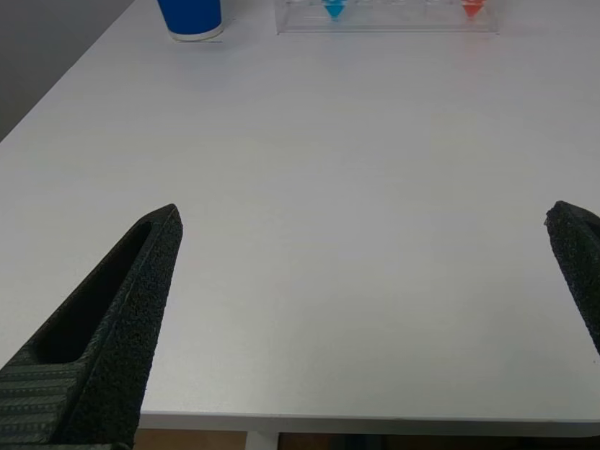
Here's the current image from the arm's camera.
Q1. The point at (51,332) and the point at (402,276): distance, in inches? No need to be exact.
A1. Going straight from the point at (51,332) to the point at (402,276) covers 8 inches.

Q2. I need the actual distance from the point at (401,171) to the point at (188,55), not the on-screen one. [inches] No need to be exact.
A2. The segment joining the point at (401,171) and the point at (188,55) has a length of 11 inches.

Q3. Which of these two is further from the camera: the point at (300,92), the point at (402,276)?
A3. Of the point at (300,92) and the point at (402,276), the more distant from the viewpoint is the point at (300,92).

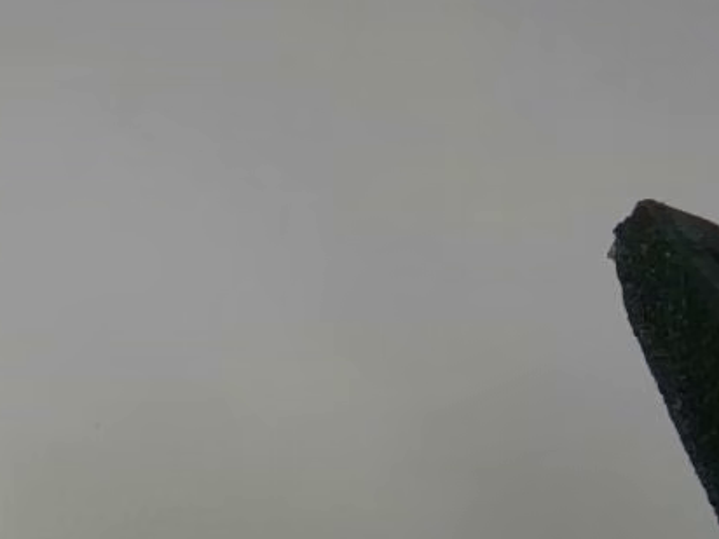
Q4. The point at (227,208) and the point at (463,480): distance, in inches? No need to be exact.
A4. Going straight from the point at (227,208) to the point at (463,480) covers 4 inches.

Q5. I need the actual distance from the point at (53,328) to the point at (499,131), not the on-screen one. [inches] No need to be exact.
A5. The segment joining the point at (53,328) and the point at (499,131) has a length of 6 inches.

Q6. Which of these two is further from the camera: the point at (499,131), the point at (53,328)?
A6. Of the point at (499,131) and the point at (53,328), the more distant from the viewpoint is the point at (499,131).

